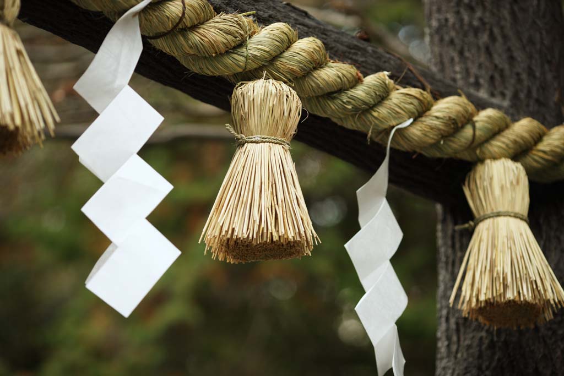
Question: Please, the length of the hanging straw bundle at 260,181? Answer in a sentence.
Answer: In the real world, the longest dimension of the hanging straw bundle at 260,181 is about 20 centimetres.

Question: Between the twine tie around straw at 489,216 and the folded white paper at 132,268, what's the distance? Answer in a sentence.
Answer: The estimated distance from the folded white paper at 132,268 to the twine tie around straw at 489,216 is 53 centimetres.

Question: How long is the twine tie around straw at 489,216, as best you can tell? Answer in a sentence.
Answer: End to end, the twine tie around straw at 489,216 spans about 10 centimetres.

